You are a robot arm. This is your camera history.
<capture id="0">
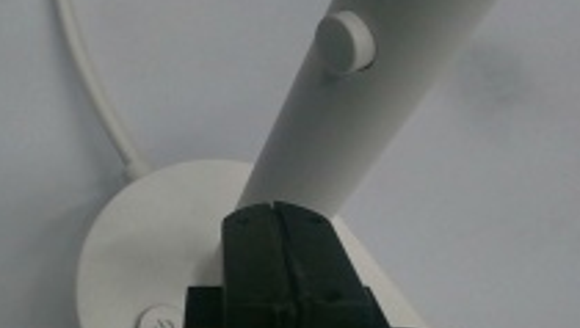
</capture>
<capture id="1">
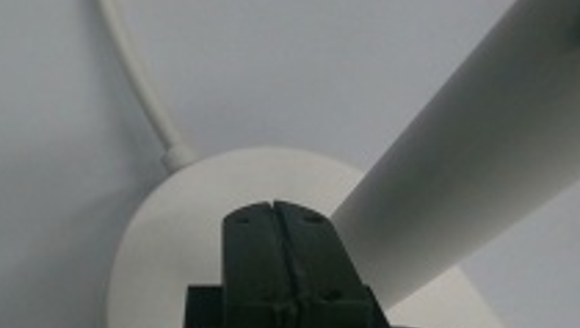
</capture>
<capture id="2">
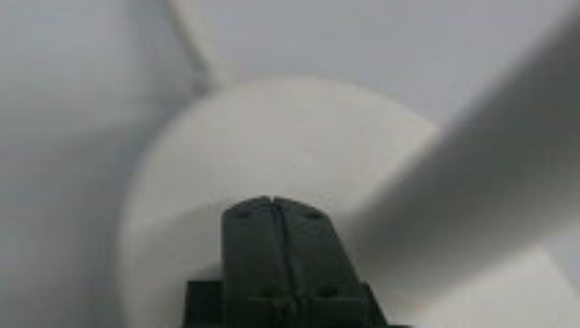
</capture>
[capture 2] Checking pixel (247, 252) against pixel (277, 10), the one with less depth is pixel (247, 252).
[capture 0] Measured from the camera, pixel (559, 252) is 28.1 cm away.
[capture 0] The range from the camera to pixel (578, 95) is 34.9 cm.
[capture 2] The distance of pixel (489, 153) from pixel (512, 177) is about 0.4 cm.
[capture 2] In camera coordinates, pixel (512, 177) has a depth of 8.0 cm.
